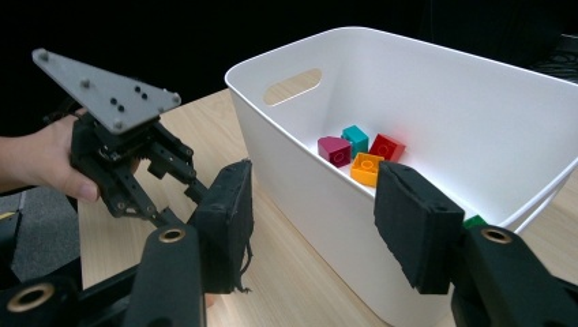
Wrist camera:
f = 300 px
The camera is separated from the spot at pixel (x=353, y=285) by 0.243m.
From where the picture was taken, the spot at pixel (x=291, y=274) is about 0.281m away.
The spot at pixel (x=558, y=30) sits 1.539m from the camera.
